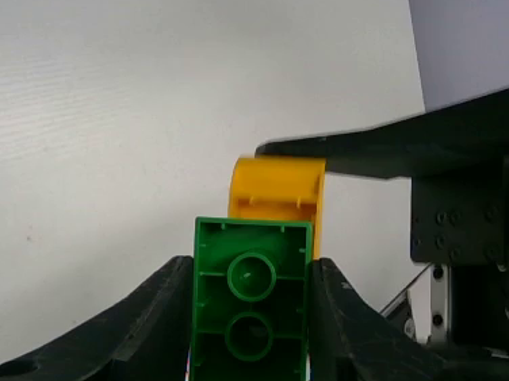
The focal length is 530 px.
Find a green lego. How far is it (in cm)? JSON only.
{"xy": [251, 288], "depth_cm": 13.7}
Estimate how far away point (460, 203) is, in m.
0.210
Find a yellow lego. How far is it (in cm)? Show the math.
Pixel: (280, 188)
Edges: (229, 203), (321, 209)
Size in the image = sqrt((321 - 229)^2 + (209 - 203)^2) = 92 px
Actual size ≈ 3.1 cm
Distance from the camera = focal length * actual size / size in the image = 530 * 3.1 / 92 = 17.9 cm
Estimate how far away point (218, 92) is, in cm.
46.9
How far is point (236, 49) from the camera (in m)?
0.484
